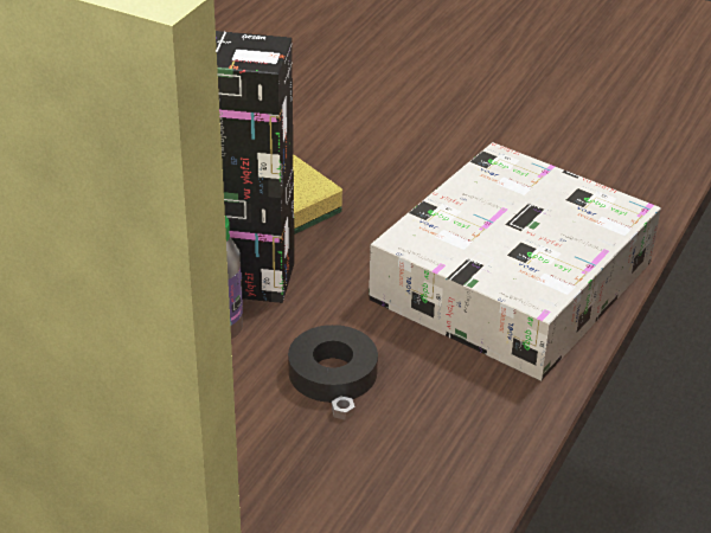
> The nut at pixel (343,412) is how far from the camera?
It's roughly 108.1 cm from the lens.
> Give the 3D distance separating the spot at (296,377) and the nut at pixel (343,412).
4.9 cm or so.
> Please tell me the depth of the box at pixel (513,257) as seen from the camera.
It's about 115.0 cm away.
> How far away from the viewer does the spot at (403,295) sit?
It's 117.0 cm away.
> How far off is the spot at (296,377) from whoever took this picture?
Around 110.2 cm.
